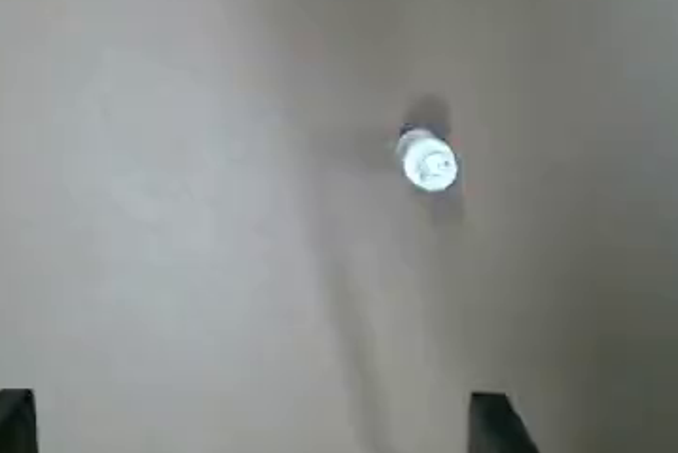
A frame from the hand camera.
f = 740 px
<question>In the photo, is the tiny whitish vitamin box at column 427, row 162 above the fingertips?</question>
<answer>Yes.</answer>
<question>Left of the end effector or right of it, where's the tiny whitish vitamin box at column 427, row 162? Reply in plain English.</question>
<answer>Right for the tiny whitish vitamin box at column 427, row 162.</answer>
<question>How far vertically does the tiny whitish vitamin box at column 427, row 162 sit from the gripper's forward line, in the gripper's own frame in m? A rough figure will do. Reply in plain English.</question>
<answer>0.01 m up in the tool frame.</answer>
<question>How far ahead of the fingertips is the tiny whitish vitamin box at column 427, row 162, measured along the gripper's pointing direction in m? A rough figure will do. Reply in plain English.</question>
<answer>The tiny whitish vitamin box at column 427, row 162: 0.33 m.</answer>
